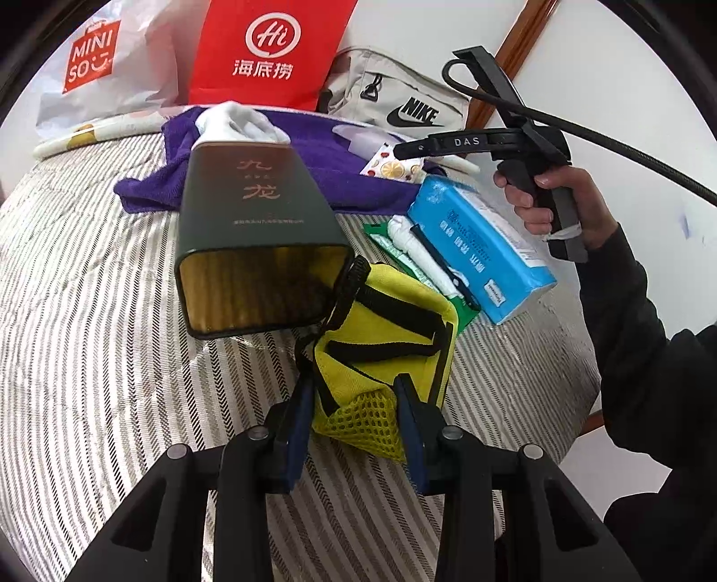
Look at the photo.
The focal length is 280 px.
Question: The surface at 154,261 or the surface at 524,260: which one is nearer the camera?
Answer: the surface at 154,261

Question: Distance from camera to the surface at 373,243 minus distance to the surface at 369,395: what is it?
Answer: 131 millimeters

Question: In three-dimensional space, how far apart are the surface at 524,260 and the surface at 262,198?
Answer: 210 millimeters

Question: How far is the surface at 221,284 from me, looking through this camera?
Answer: 106 millimeters

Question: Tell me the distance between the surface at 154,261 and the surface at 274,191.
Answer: 99 millimeters

